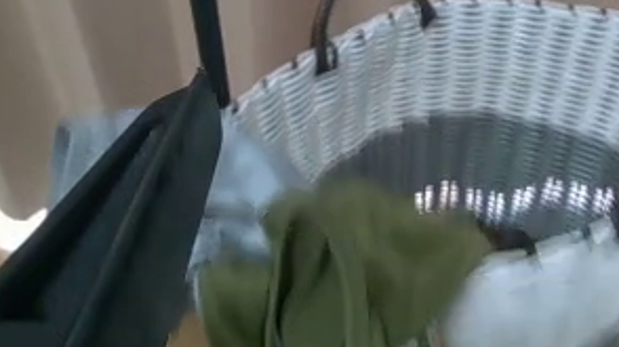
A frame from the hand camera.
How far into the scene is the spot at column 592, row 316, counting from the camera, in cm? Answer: Around 43.3 cm.
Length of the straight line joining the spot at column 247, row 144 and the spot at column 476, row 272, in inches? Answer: Close to 6.8 in.
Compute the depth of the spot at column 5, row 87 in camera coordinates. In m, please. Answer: Depth: 0.911 m.
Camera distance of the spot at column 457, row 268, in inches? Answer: Estimated at 14.5 in.
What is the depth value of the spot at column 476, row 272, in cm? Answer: Somewhere near 37.3 cm.
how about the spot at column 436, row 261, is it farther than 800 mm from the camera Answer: no
